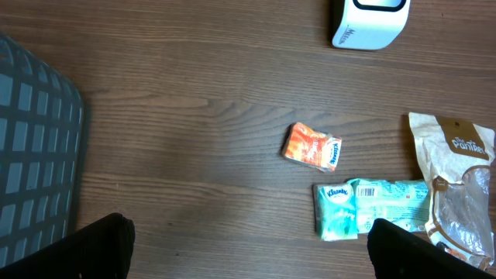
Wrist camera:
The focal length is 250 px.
### Would the teal packet at pixel [333, 196] remain out ahead of the end effector after it moves 0.46 metres forward? Return a boolean.
false

### Should the hand be moved left or right to match up with the teal packet at pixel [333, 196]?
right

### How far must the end effector travel sideways and vertically to aim directly at the grey gridded bin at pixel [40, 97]?
left by 0.200 metres / up by 0.004 metres

### whats the distance to the white scanner from the gripper fingers
0.348 metres

### Left/right offset of the small orange box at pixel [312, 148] with respect to the end effector?
right by 0.087 metres

### Along the tool's pointing axis, how far past the tip is the grey gridded bin?
0.161 metres

### How far ahead of the fingertips, along the gripper's axis, is the small orange box?
0.237 metres

